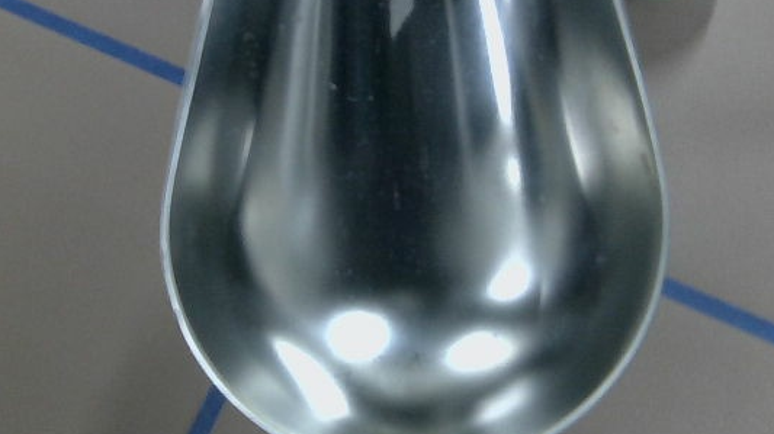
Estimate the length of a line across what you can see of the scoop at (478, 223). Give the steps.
Actual size ≈ 12.4 cm
Endpoints: (163, 223), (664, 223)
Size in the image = 664 − 163 = 501 px
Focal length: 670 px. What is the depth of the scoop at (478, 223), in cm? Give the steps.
Distance from the camera = focal length × actual size / size in the image = 670 × 12.4 / 501 = 16.6 cm
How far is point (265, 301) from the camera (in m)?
0.159
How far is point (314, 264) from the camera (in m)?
0.161
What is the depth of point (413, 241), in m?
0.162
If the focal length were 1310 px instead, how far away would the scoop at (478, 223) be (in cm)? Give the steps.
Distance from the camera = focal length × actual size / size in the image = 1310 × 12.4 / 501 = 32.4 cm
